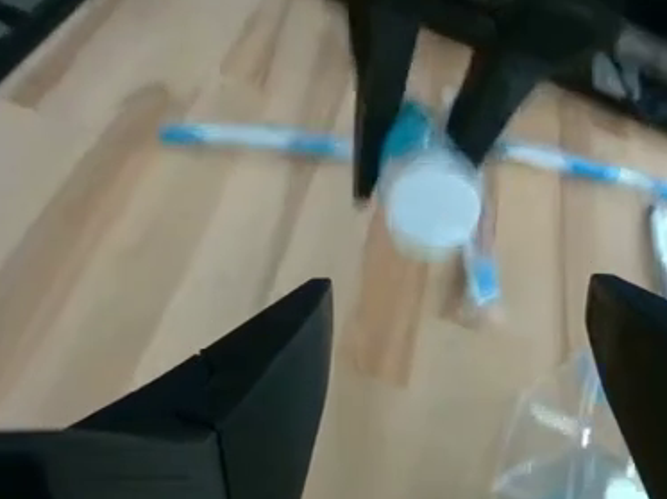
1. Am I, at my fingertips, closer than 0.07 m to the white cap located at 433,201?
Yes.
